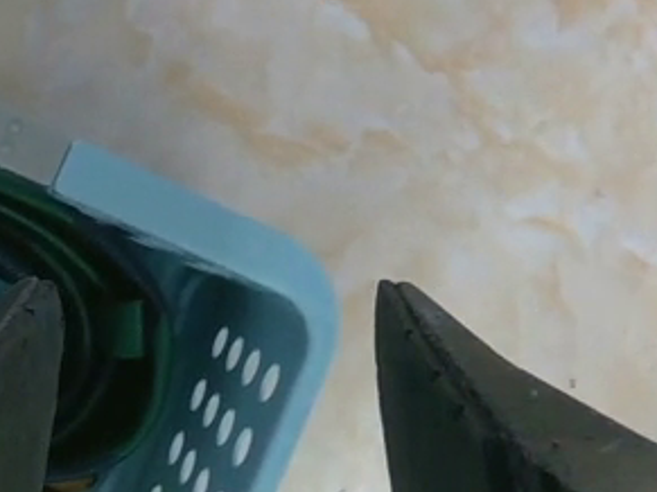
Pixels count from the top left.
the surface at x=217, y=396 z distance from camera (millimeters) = 230
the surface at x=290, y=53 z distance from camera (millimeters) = 279
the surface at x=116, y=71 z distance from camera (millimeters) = 265
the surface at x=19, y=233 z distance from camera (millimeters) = 220
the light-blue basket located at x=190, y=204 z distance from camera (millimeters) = 193
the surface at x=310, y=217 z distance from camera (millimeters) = 284
